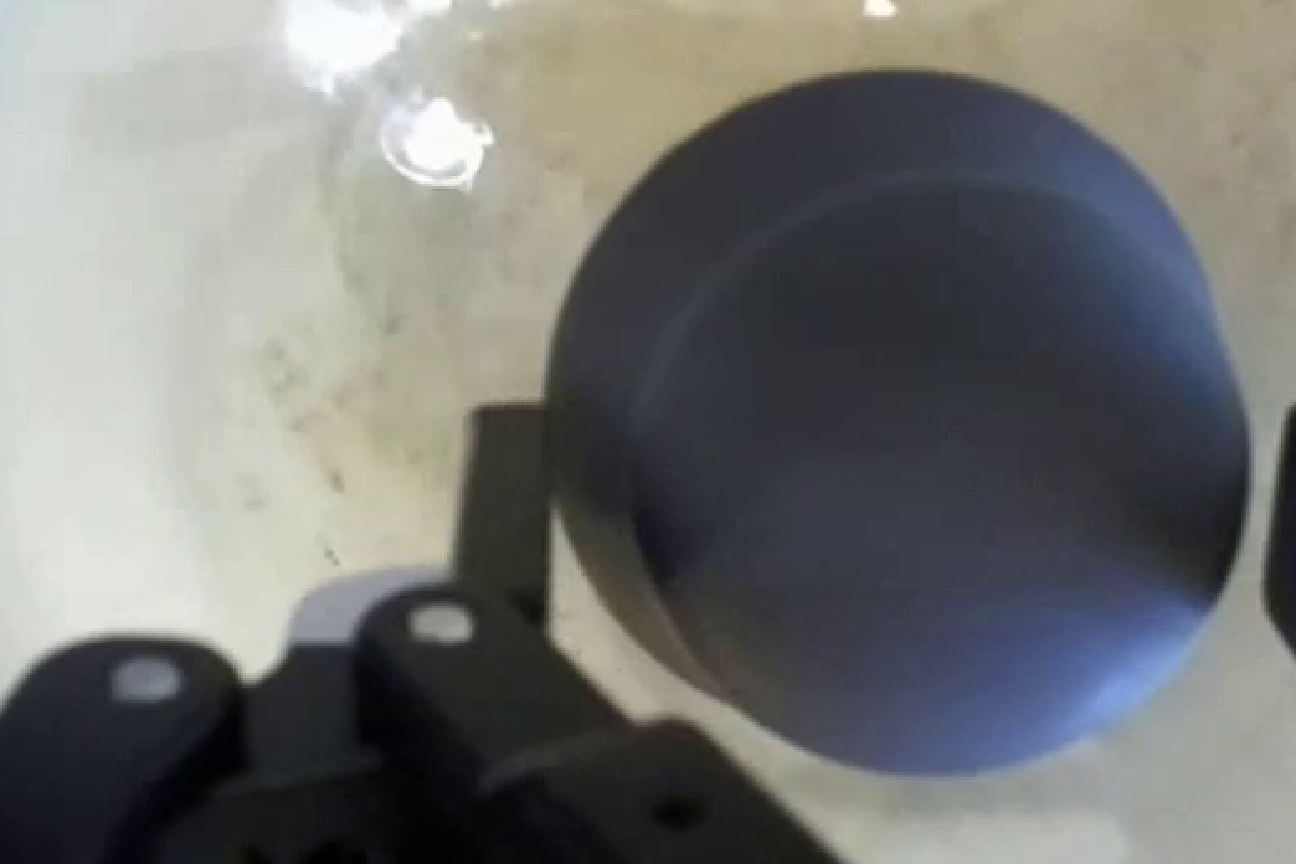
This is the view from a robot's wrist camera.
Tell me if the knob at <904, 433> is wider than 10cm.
Nope.
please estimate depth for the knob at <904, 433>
16.0cm, roughly.
